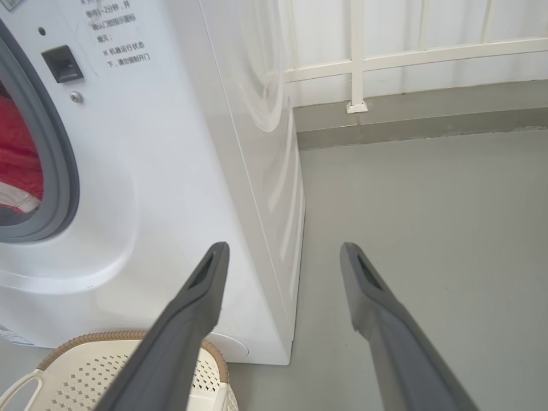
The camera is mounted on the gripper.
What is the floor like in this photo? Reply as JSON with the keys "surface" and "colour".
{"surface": "smooth floor", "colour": "grey"}
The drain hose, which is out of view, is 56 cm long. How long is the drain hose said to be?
56 cm
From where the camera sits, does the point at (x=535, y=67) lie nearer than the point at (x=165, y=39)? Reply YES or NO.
NO.
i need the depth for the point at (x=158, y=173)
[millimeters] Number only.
207
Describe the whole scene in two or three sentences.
A white front-loading washing machine stands on the left, with red and white fabric visible through its round door. A cream basket with holes and a brown rim sits in front of it. To the right is an open stretch of grey floor, with a raised edge and a white railing at the back.
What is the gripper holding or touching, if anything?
The gripper is open and isn't holding anything.
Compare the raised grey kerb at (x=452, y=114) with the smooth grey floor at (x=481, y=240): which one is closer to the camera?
smooth grey floor
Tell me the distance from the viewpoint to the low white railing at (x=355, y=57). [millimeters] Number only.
859
